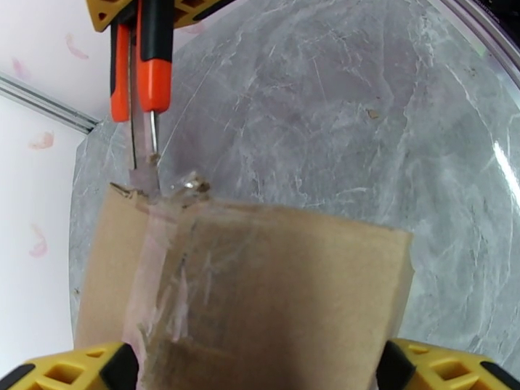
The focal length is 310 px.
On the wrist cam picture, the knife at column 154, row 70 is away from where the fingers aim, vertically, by 84 mm up.
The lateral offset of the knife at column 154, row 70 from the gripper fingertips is 41 mm to the left.
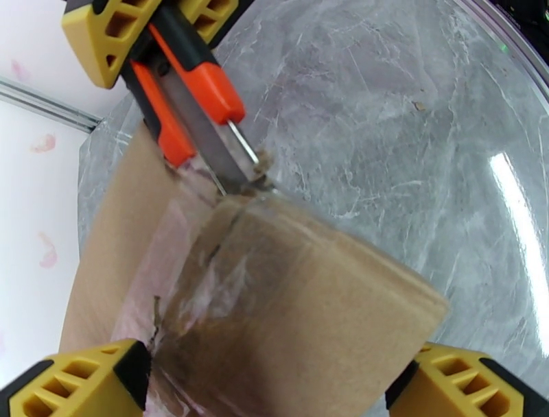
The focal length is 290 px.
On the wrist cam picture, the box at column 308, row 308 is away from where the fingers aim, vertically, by 33 mm up.
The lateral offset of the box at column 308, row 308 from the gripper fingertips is 7 mm to the right.
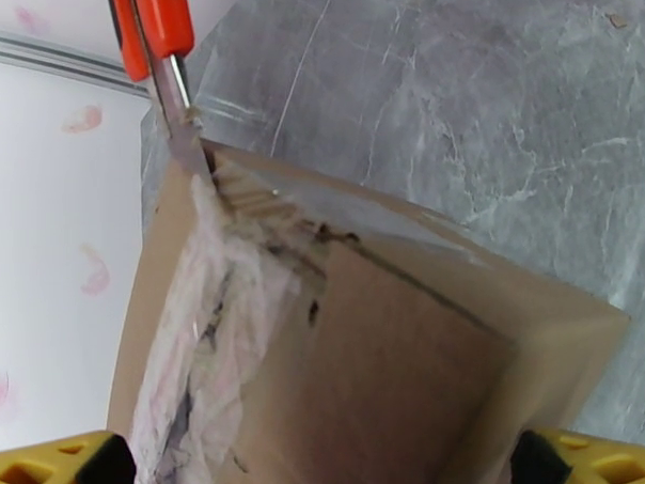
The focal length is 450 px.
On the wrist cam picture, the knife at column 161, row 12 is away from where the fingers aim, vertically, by 91 mm up.
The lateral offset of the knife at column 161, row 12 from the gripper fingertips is 46 mm to the left.
